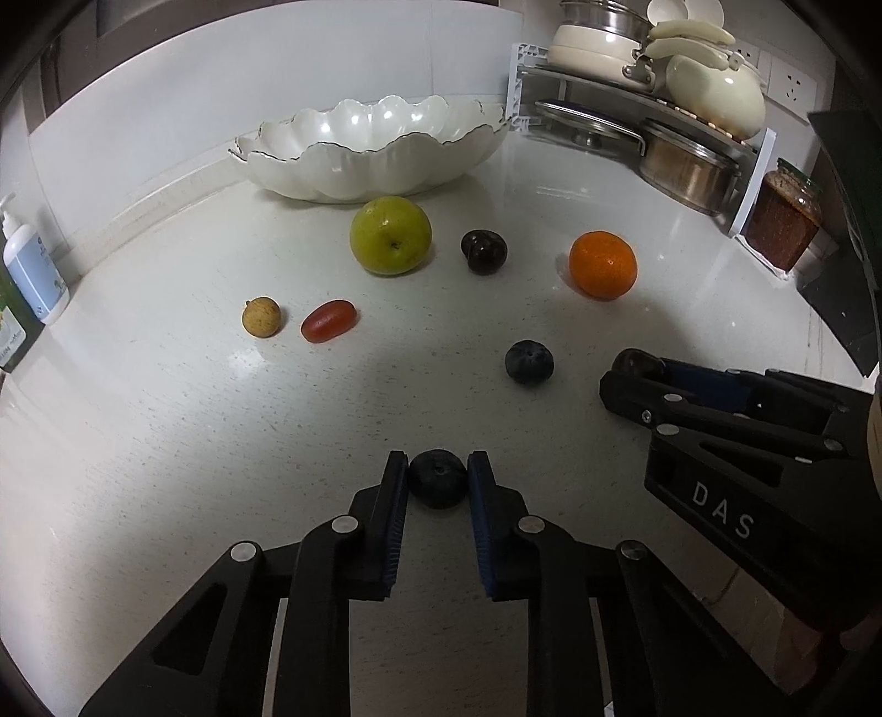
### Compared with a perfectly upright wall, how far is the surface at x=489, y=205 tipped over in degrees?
90°

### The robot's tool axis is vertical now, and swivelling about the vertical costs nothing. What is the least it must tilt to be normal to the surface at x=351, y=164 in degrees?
64°

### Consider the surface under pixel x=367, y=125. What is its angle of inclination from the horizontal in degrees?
49°

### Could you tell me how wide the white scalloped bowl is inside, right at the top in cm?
27 centimeters

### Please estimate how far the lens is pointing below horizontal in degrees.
51°

